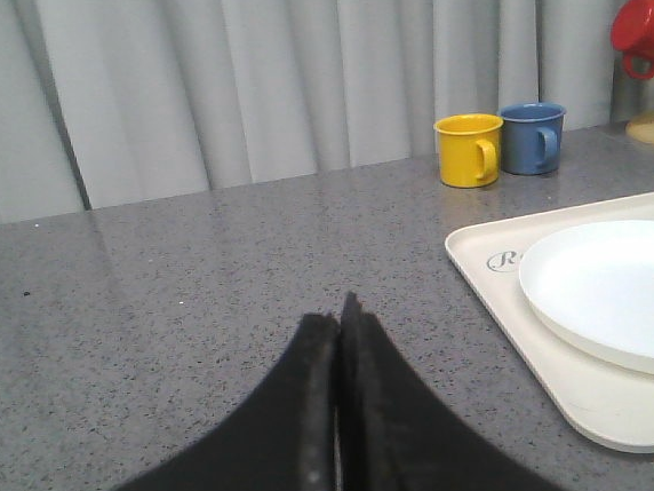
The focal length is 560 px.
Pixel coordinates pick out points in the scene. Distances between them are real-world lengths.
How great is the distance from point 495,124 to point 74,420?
50.7 centimetres

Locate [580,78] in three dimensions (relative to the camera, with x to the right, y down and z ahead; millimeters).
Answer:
(342, -225, 746)

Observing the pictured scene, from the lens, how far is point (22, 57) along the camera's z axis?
65.9 centimetres

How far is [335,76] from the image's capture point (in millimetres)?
719

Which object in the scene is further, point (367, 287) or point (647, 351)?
point (367, 287)

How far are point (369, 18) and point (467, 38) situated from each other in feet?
0.419

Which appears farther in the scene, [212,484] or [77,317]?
[77,317]

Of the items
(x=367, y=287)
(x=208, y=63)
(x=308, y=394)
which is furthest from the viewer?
(x=208, y=63)

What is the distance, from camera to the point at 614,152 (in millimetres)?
680

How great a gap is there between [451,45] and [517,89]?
116 mm

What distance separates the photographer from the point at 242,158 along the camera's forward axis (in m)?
0.752

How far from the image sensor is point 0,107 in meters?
0.672

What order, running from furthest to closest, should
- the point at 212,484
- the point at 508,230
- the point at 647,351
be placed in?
the point at 508,230 > the point at 647,351 > the point at 212,484

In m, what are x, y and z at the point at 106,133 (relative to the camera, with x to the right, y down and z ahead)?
(-0.271, -0.138, 0.699)

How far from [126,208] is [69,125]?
0.120 meters

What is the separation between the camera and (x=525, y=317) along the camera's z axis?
406mm

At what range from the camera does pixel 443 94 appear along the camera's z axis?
73.1 cm

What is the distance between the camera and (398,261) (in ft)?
1.667

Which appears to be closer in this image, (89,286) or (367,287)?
(367,287)

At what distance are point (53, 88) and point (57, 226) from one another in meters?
0.168

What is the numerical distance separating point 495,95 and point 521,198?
0.225 meters

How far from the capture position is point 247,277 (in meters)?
0.521

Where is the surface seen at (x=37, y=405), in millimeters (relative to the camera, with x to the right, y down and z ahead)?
(-199, 110, 399)
